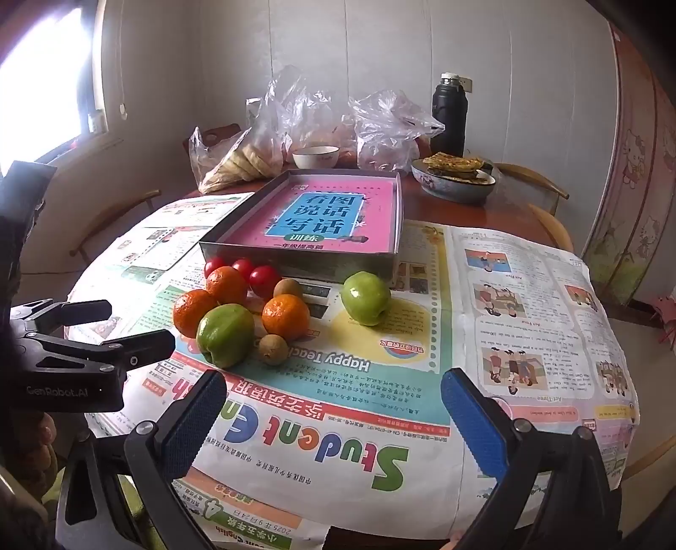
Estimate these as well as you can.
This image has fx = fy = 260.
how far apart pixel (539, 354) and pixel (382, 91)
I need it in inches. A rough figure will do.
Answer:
25 in
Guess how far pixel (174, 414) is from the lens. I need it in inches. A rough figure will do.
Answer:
3 in
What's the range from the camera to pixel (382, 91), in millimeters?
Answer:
480 mm
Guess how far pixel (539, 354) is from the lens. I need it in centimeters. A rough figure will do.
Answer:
18 cm
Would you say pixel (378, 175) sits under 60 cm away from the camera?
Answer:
yes
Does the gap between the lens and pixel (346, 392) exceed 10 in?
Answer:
no
